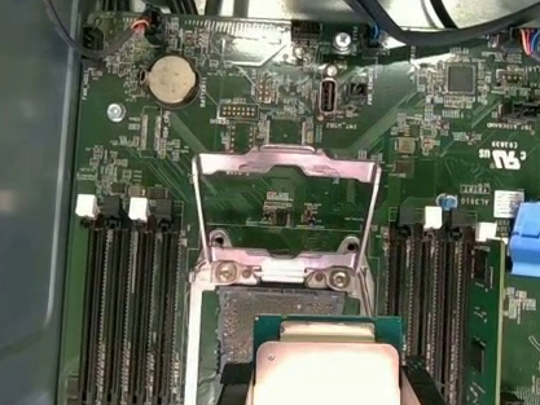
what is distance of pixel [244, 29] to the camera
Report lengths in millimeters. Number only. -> 218
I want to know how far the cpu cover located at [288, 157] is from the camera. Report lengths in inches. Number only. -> 8.4
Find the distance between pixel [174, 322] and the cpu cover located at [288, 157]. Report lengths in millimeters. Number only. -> 83
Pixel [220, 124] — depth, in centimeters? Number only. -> 21.8
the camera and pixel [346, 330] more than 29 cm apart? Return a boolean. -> false
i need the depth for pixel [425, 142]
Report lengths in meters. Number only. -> 0.214
